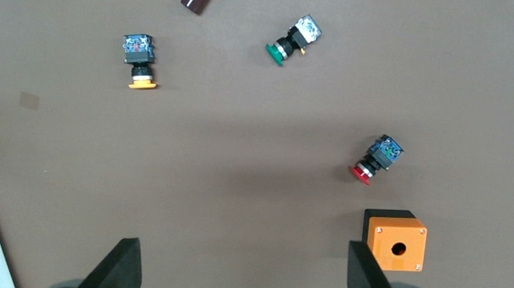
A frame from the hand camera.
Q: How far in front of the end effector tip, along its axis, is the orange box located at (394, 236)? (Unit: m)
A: About 0.344 m, forward only.
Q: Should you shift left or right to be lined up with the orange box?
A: Right, as far as I can tell.
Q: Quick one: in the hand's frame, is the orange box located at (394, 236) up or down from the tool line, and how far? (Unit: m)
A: It's 0.156 m down in the gripper's frame.
